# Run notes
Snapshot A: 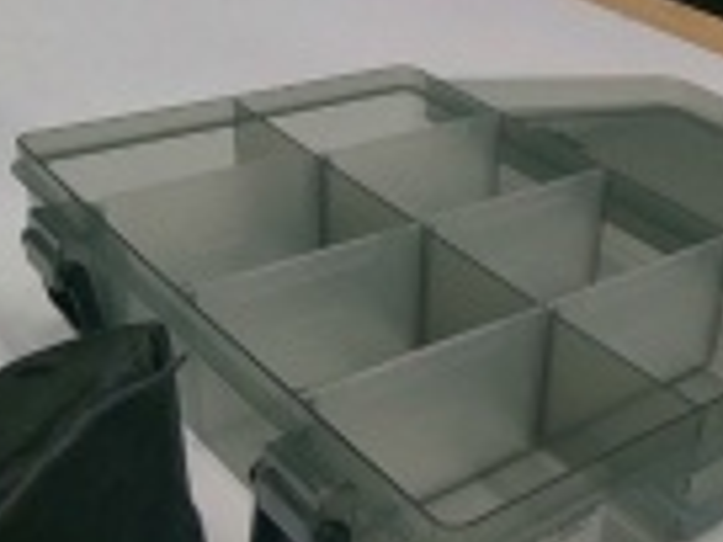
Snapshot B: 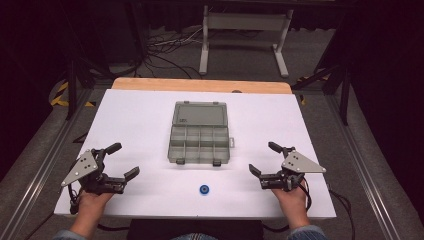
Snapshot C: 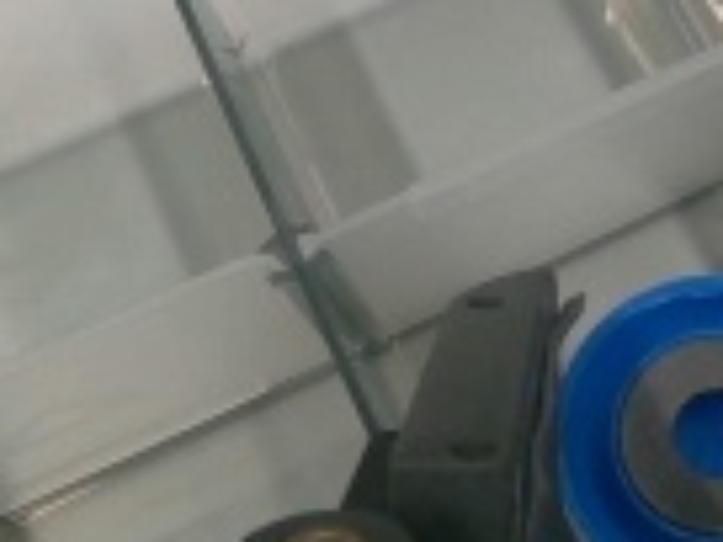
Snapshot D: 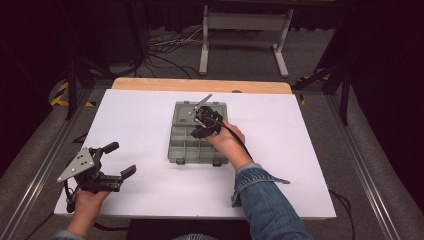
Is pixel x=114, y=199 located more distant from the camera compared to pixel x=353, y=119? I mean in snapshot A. no
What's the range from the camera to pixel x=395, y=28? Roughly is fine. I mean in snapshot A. Around 560 millimetres.
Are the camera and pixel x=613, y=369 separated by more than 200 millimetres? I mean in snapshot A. yes
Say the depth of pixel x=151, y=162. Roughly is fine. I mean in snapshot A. About 355 millimetres.
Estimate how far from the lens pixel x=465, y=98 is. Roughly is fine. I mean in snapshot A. Depth: 375 millimetres.
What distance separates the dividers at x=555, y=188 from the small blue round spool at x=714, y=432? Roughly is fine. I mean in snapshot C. Approximately 49 millimetres.
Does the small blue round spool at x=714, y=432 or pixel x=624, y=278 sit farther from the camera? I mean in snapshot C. pixel x=624, y=278
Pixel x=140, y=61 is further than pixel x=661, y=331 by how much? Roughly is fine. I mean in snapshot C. Around 77 millimetres deeper.
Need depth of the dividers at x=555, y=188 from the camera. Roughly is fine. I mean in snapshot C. Close to 133 millimetres.
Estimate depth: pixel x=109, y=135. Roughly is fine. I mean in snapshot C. The camera is 177 millimetres from pixel x=109, y=135.
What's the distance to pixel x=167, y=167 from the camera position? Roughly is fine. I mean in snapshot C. Roughly 174 millimetres.
